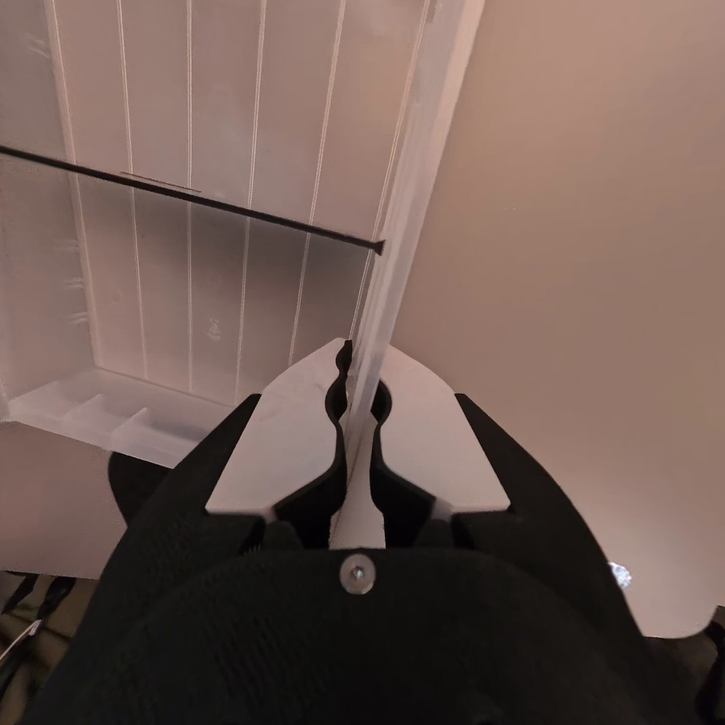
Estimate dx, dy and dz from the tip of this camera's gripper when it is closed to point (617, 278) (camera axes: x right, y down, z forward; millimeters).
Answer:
(130, -35, 9)

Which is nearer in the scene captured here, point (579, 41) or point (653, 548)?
point (579, 41)

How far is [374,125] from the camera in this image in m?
0.145

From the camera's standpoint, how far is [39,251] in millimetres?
179

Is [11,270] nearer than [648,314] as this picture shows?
No

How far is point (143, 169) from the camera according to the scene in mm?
164

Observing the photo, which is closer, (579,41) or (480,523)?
(480,523)

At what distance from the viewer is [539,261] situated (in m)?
0.156

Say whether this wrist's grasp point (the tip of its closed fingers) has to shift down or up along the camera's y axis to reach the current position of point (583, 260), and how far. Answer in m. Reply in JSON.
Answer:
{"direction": "up", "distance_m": 0.044}

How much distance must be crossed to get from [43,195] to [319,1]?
175 millimetres

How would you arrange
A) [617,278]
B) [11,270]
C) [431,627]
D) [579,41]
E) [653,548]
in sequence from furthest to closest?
1. [653,548]
2. [11,270]
3. [617,278]
4. [579,41]
5. [431,627]

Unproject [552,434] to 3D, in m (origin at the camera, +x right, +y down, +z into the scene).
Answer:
(0.119, 0.045, 0.191)

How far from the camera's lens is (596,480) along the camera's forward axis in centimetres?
19.8

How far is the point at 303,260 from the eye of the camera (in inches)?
6.79

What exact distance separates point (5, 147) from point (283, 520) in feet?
0.805

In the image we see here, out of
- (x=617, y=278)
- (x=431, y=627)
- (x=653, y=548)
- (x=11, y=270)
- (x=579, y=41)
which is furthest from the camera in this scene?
(x=653, y=548)

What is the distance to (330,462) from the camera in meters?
0.074

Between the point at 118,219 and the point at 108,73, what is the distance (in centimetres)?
6.7

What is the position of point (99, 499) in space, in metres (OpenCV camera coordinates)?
(-0.244, 0.127, 0.282)

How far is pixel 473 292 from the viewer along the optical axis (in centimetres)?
16.7

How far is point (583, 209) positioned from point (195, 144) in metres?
0.197

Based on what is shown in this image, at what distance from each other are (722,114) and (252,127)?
207 millimetres

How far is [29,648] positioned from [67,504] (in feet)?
0.785

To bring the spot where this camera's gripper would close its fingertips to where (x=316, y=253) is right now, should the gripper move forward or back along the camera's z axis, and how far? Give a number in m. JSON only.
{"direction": "forward", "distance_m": 0.025}

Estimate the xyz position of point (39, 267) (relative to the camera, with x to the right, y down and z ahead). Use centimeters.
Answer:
(-19.4, -5.7, 18.3)

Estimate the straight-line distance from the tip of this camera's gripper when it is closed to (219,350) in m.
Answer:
0.109

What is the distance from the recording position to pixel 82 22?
5.64 inches
